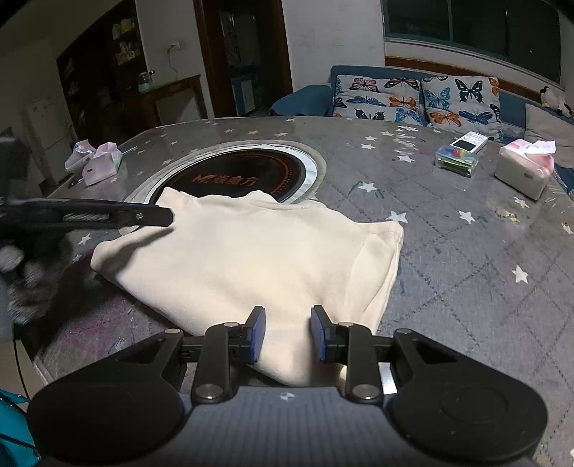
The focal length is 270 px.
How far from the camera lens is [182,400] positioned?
52 millimetres

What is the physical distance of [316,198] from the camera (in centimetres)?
30.4

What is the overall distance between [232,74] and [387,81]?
206.4 cm

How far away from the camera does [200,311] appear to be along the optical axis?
0.159 m

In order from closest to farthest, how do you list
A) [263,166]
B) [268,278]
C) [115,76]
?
1. [268,278]
2. [263,166]
3. [115,76]

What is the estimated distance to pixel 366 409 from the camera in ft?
0.162

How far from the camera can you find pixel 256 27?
289.8cm

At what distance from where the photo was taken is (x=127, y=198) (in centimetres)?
38.3

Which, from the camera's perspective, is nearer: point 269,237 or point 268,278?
point 268,278

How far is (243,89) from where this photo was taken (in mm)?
3010

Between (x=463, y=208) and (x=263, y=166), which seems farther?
(x=263, y=166)

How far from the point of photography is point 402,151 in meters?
0.389

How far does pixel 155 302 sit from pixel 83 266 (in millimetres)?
173

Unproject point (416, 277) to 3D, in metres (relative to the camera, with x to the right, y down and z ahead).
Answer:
(0.106, 0.024, 0.200)

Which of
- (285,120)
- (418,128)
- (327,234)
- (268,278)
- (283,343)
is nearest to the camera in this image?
(283,343)

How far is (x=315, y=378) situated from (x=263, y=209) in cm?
17.4

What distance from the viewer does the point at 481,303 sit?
16.8 cm

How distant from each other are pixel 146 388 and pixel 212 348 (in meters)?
0.028

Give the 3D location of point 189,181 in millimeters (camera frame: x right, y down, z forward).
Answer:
(-154, -106, 394)

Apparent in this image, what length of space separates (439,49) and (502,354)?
8.699 feet

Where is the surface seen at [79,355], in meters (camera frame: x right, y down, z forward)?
(-0.185, 0.096, 0.169)

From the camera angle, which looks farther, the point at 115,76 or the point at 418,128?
the point at 115,76

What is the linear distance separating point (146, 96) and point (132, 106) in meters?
0.291
